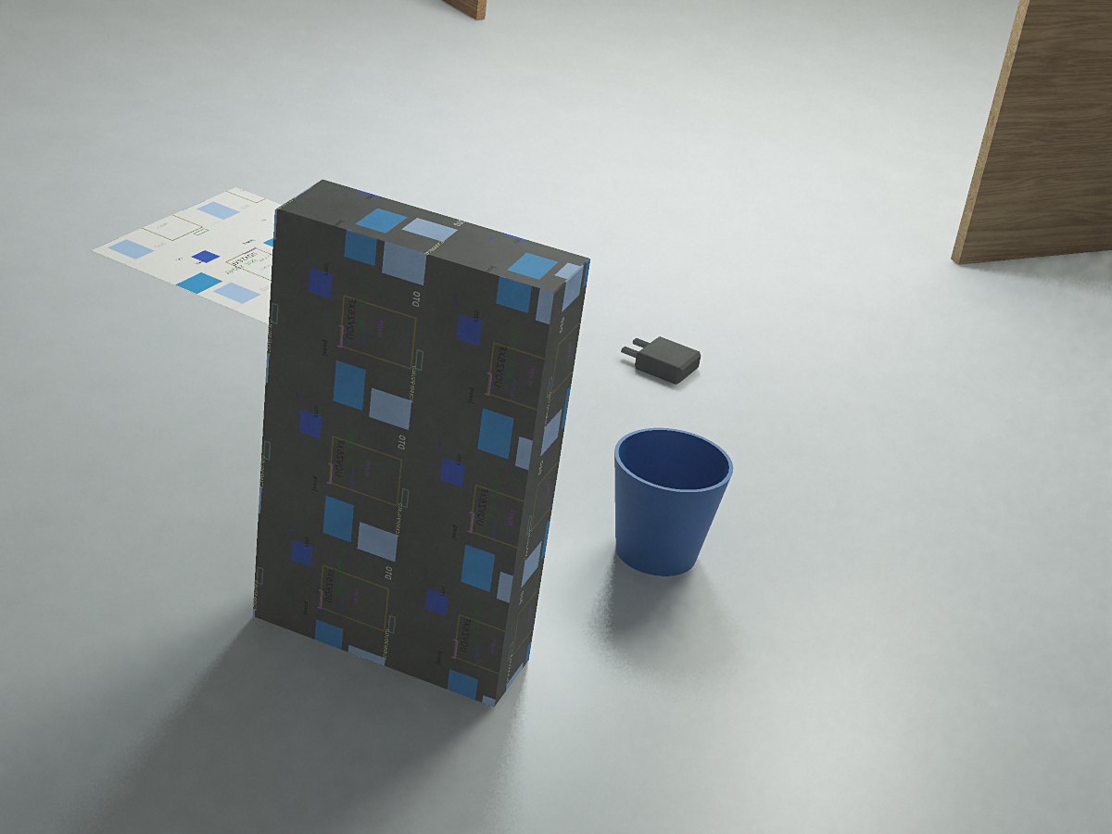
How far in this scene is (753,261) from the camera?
5.965ft

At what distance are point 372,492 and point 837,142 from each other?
1.193m

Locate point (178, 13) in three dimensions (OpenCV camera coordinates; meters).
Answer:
(-0.478, -0.511, 2.245)

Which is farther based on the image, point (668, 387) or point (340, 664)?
point (668, 387)

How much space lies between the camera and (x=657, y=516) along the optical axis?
1276 millimetres

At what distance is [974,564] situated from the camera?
4.528ft

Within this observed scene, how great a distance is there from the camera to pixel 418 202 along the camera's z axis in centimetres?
183.7

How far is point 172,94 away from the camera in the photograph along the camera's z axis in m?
2.007

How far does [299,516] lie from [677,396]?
49.2cm

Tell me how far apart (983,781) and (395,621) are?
0.398m

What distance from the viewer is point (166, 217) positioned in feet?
5.671

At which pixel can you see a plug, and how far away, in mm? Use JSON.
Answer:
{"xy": [664, 359], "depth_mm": 1570}

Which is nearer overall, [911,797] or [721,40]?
[911,797]

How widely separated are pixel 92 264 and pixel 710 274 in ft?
1.968

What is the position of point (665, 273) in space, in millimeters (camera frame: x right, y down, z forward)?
(109, -143, 1766)

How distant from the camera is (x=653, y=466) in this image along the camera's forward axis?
4.399 ft

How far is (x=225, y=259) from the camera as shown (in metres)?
1.665

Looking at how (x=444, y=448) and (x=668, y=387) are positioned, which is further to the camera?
(x=668, y=387)
